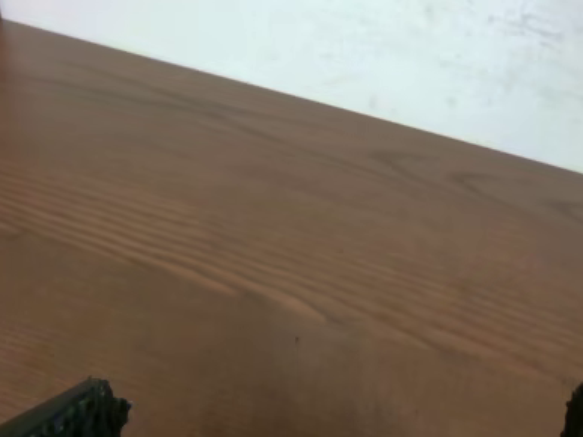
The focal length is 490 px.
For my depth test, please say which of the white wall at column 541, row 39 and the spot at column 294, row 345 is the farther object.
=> The white wall at column 541, row 39.
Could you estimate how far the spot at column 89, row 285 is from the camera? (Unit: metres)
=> 0.315 m.
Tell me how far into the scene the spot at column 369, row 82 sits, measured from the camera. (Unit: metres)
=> 0.574 m.
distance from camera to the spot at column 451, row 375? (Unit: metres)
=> 0.292 m.
